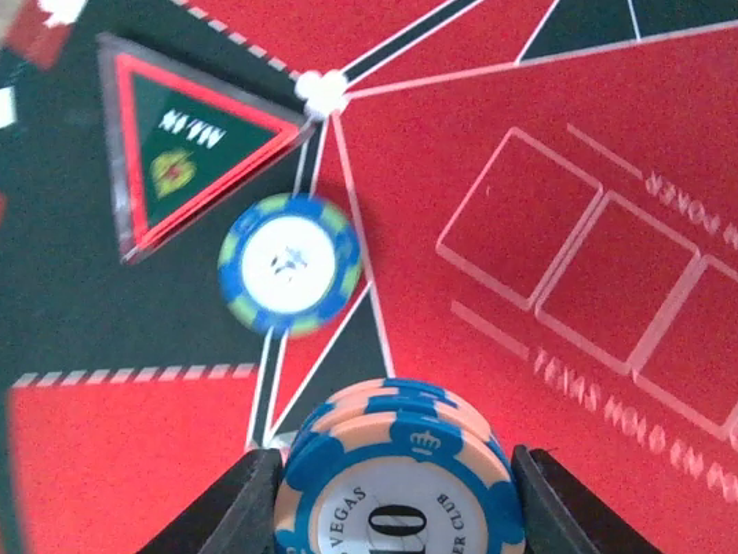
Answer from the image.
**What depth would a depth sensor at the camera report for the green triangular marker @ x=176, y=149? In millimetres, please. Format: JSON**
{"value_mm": 168}

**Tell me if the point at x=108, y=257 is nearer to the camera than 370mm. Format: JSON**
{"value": true}

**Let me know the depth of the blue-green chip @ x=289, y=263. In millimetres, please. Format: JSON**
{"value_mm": 156}

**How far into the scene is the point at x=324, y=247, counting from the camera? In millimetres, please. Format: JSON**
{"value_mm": 156}

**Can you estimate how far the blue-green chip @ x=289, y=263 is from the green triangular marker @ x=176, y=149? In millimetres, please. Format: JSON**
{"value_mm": 53}

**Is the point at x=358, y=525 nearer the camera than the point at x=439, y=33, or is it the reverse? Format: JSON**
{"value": "point at x=358, y=525"}

